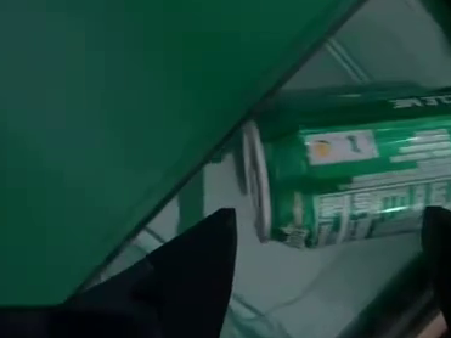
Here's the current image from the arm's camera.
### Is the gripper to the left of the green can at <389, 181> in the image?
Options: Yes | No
Yes

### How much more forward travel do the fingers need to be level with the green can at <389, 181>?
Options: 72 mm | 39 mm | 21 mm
39 mm

